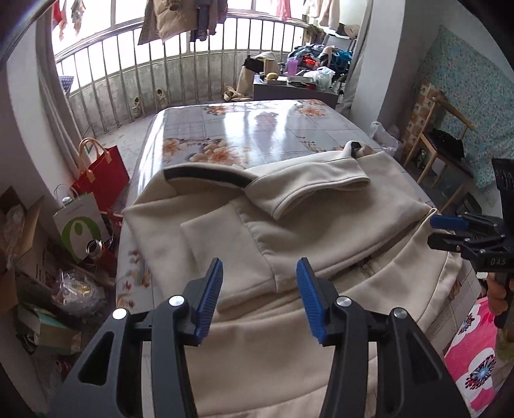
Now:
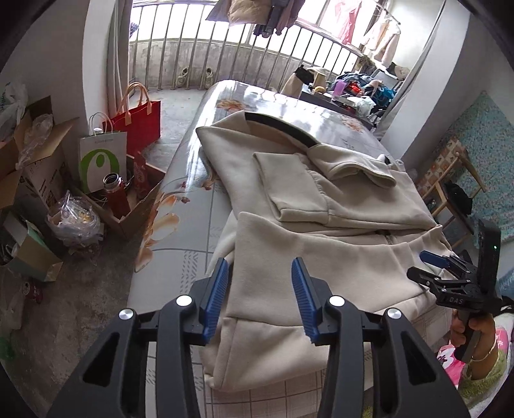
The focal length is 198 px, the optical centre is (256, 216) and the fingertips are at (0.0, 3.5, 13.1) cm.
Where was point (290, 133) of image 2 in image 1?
[217, 178]
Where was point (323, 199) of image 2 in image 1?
[266, 264]
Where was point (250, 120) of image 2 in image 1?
[171, 178]
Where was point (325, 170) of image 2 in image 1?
[270, 211]
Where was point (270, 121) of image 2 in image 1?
[192, 171]
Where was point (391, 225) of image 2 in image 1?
[366, 251]
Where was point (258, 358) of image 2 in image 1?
out of view
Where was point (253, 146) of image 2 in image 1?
[181, 211]
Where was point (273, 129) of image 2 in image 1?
[198, 180]
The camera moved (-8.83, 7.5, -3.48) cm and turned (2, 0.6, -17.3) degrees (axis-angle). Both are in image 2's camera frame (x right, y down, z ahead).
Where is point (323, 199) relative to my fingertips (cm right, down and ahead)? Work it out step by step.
Match in image 1: (266, 264)
Lens distortion: small
Without the rotation = (266, 264) rotated by (-2, -0.6, 17.3) degrees = (248, 272)
Parallax in x = 248 − 323 = -75 px
Pixels from centre = 248 − 256 = -8 px
Depth = (focal length × move right − pixels from centre × move ahead) ÷ parallax = (198 × (-8.83) − (-8) × (-3.48)) ÷ (-75) = (-1748.34 − 27.84) ÷ (-75) = -1776.18 ÷ (-75) = 23.7 cm
Right of the camera ≈ 8.4 cm
Down from the camera ≈ -2.1 cm
From the fingertips = (right, down, depth) − fingertips = (8.4, -2.1, 23.7) − (0.0, 3.5, 13.1) = (8.4, -5.6, 10.6) cm
Is that point where the fingertips would close? no
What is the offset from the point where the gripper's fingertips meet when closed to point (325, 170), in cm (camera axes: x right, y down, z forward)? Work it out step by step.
Match in image 1: (270, 211)
Lens distortion: too large to triangulate
Depth ≈ 27.1 cm
Right of the camera ≈ 10.1 cm
Down from the camera ≈ -6.7 cm
From the fingertips = (right, down, depth) − fingertips = (10.1, -6.7, 27.1) − (0.0, 3.5, 13.1) = (10.1, -10.2, 14.0) cm
Is that point where the fingertips would close? no
